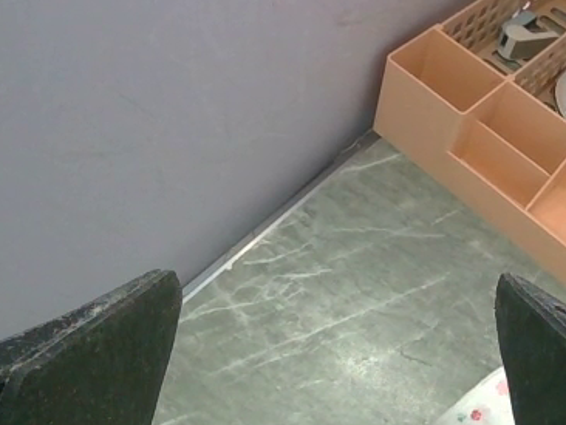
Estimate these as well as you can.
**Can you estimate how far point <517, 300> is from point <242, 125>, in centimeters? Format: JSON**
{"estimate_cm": 30.4}

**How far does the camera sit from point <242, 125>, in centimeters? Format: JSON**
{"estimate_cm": 41.6}

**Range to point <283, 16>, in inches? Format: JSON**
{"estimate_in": 14.7}

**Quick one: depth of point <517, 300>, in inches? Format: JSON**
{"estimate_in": 5.3}

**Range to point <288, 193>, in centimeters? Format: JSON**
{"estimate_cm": 52.5}

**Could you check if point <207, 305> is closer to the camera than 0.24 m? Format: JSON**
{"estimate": false}

